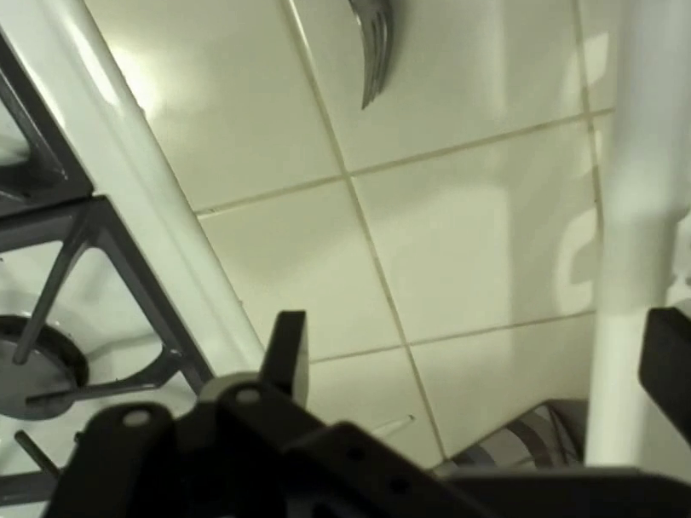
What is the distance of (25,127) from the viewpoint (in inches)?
11.84

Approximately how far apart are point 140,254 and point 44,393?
0.141 metres

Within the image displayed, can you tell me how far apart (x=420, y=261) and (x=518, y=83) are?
0.337 ft

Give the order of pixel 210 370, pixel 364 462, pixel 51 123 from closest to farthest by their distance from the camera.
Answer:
pixel 364 462
pixel 51 123
pixel 210 370

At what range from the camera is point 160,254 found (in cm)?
34.4

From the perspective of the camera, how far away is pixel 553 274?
32.2cm

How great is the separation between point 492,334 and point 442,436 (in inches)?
3.59

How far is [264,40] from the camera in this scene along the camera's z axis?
271 mm

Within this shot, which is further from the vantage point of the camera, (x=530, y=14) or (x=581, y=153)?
(x=581, y=153)

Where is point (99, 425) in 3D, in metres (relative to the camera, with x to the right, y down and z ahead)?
(-0.041, 0.028, 0.107)

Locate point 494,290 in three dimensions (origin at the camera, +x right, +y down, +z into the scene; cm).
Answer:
(8.0, 1.7, 33.1)

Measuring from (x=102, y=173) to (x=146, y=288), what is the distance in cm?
7.2

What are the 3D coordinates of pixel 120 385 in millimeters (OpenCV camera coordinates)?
(-137, 77, 385)

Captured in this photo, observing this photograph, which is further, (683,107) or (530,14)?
(530,14)

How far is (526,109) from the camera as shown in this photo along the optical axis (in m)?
0.274

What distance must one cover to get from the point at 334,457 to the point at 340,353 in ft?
0.917

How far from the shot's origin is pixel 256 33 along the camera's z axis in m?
0.270

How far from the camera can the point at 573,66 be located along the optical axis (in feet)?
0.855

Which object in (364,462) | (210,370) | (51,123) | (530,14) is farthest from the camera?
(210,370)

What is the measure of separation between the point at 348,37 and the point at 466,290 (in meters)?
0.144

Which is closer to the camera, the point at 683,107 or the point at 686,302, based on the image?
the point at 683,107

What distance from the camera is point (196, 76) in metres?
0.283

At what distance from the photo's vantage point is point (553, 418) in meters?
0.374
